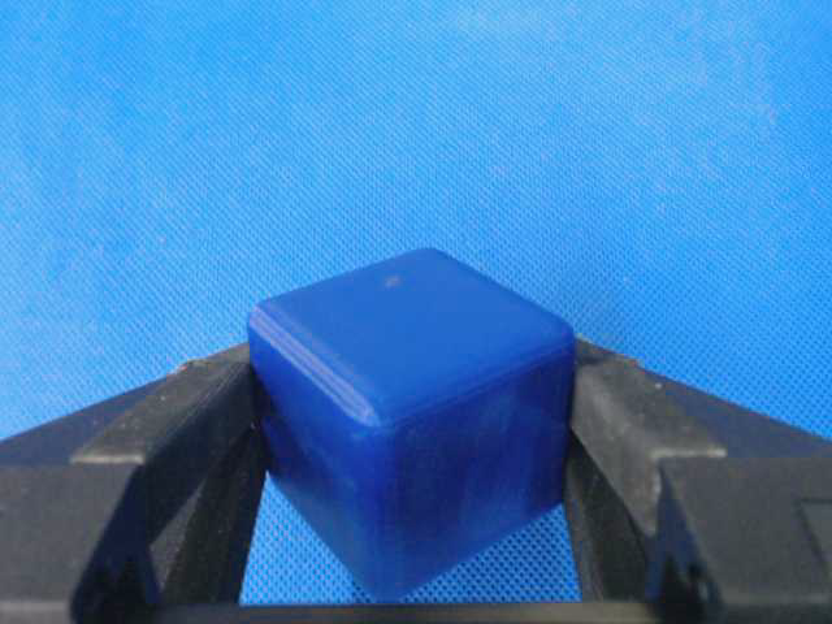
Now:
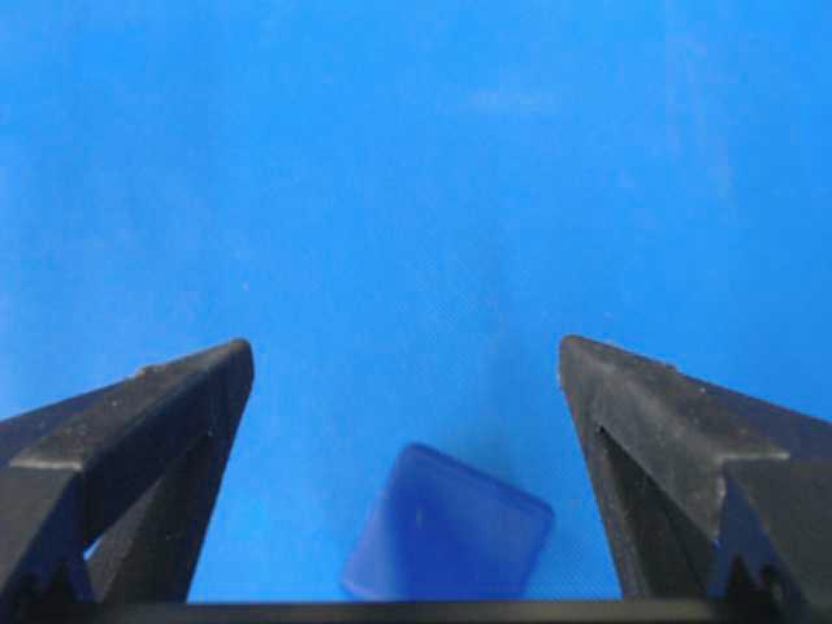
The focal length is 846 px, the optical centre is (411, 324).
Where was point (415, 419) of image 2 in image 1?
hidden
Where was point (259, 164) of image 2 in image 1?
[194, 88]
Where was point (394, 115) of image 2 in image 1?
[363, 31]
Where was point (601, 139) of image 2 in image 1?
[620, 63]
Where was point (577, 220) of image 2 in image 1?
[590, 159]
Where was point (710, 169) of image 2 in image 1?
[757, 100]
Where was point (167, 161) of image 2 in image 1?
[80, 84]
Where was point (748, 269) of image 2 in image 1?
[807, 222]
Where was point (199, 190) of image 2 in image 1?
[118, 118]
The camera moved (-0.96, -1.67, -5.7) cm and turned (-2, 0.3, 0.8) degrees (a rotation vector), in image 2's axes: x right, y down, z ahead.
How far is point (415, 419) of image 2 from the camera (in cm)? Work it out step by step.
Same point in image 1: hidden, so can't triangulate
Depth ~ 25.2 cm
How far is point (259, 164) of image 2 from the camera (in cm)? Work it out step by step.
Same point in image 1: (194, 88)
Lens distortion: small
Corrected for the turn = (194, 88) rotated by (2, -0.3, -0.8) degrees = (183, 59)
Shift in y = 59 - 164 = -105 px
Pixels from centre = 59 - 324 = -265 px
Depth = (focal length * move down - pixels from centre * move ahead) / shift = (846 * (-1.67) - (-265) * (-5.7)) / (-105) = (-1412.82 - 1510.5) / (-105) = -2923.32 / (-105) = 27.8 cm
